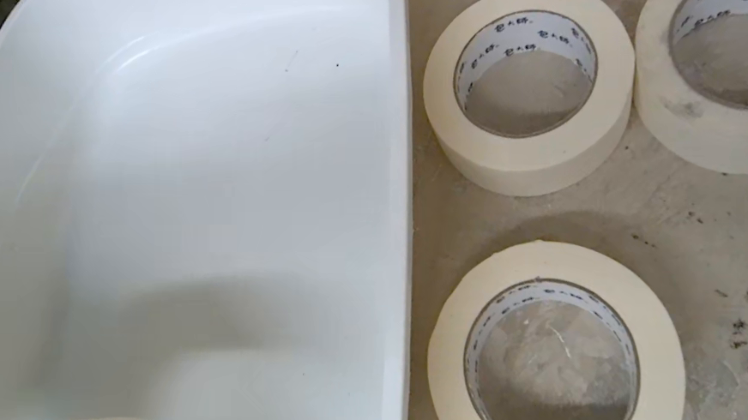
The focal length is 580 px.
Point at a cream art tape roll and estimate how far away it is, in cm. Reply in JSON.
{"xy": [555, 19], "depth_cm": 34.7}
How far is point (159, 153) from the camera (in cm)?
46.2
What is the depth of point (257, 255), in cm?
39.7
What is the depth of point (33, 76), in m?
0.458
